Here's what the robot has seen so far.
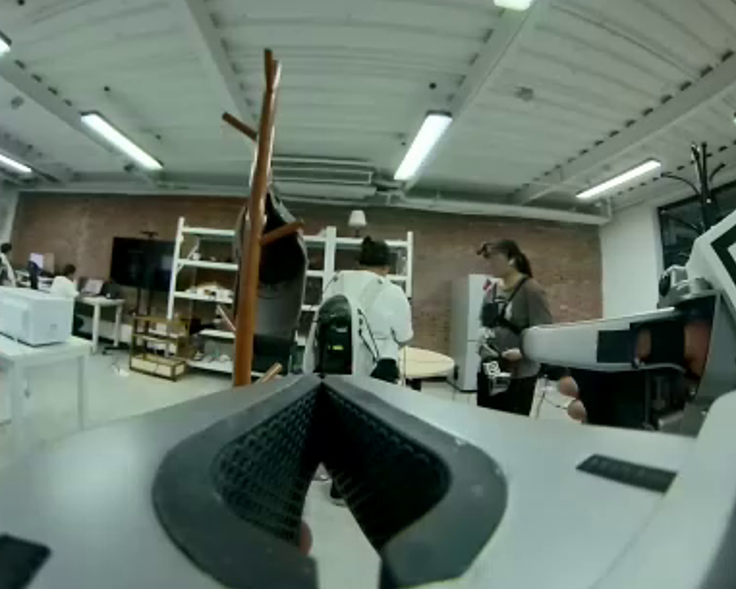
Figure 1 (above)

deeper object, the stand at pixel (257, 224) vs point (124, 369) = point (124, 369)
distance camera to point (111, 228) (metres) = 3.35
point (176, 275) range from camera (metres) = 3.16
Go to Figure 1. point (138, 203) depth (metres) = 3.43
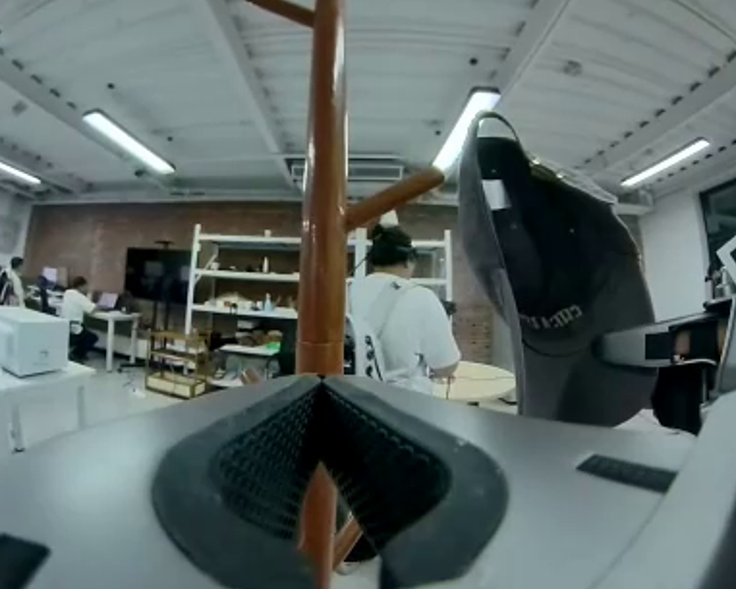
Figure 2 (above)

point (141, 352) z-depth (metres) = 3.39
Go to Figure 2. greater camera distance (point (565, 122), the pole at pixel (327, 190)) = point (565, 122)
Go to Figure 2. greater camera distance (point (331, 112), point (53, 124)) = point (53, 124)
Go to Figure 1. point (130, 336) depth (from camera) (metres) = 3.47
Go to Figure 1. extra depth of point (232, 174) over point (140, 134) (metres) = 1.22
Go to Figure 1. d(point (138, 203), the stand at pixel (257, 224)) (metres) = 4.56
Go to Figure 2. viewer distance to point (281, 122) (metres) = 2.35
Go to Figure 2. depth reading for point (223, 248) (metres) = 3.36
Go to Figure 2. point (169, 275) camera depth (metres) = 3.26
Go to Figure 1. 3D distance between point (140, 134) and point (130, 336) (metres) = 2.89
